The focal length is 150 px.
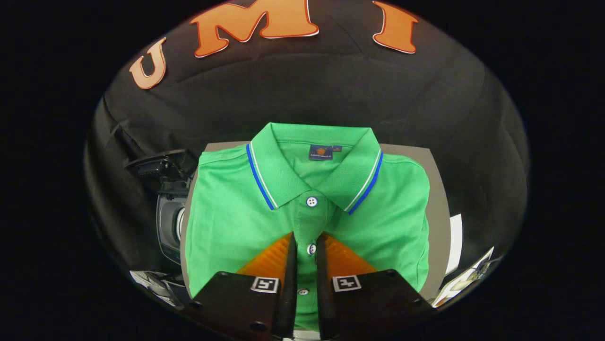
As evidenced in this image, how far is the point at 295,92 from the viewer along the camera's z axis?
0.45m

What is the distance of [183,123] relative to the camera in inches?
20.15

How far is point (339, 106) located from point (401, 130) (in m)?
0.35

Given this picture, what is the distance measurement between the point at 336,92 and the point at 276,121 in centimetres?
27.5

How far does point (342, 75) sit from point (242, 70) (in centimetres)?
31.9

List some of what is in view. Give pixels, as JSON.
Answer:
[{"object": "button placket", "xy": [311, 249]}, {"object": "washing machine", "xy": [168, 227]}, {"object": "green polo shirt", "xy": [227, 213]}, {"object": "grey board", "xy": [437, 189]}, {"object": "printed sheet", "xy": [466, 279]}]

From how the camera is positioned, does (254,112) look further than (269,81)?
Yes

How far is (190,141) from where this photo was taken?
65.3 centimetres

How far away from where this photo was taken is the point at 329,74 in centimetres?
37.5

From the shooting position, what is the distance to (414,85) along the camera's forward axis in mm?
354

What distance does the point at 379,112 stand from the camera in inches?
20.35

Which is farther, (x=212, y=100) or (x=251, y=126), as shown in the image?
(x=251, y=126)

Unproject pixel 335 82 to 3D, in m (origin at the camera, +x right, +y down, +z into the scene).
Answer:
(0.094, -0.340, 0.404)

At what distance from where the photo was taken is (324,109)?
1.712 feet

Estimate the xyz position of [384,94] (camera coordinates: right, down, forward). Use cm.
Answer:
(28.3, -32.9, 42.9)

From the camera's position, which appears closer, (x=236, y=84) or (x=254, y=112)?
(x=236, y=84)

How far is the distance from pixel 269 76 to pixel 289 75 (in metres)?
0.07

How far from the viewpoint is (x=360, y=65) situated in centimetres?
33.0
